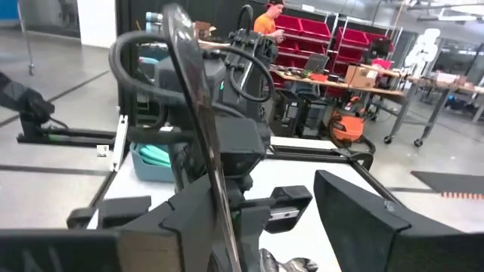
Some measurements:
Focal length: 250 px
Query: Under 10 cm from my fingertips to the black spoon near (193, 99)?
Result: Yep.
